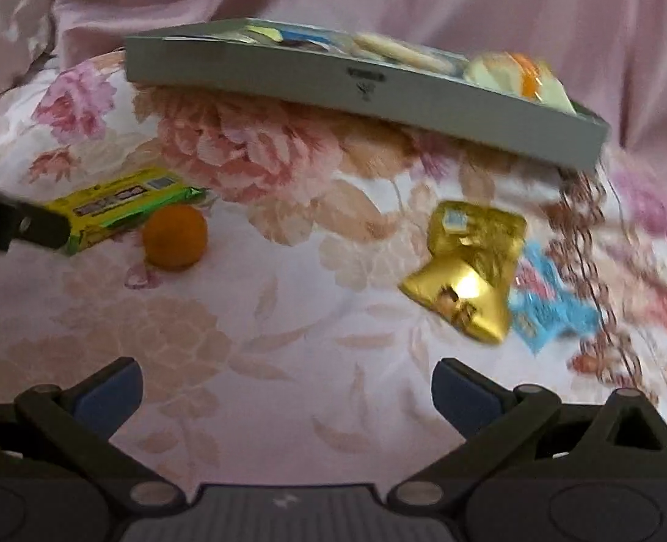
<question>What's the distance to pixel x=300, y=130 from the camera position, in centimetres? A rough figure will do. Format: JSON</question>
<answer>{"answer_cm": 31}</answer>
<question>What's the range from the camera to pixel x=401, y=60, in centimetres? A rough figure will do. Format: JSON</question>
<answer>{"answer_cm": 26}</answer>
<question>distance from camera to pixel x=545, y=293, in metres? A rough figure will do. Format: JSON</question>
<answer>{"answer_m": 0.25}</answer>
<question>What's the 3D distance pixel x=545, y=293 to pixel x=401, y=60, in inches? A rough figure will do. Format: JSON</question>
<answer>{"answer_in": 7}</answer>
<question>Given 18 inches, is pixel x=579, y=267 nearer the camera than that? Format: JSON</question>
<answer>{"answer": true}</answer>
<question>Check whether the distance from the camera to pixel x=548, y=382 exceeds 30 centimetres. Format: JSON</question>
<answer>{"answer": false}</answer>
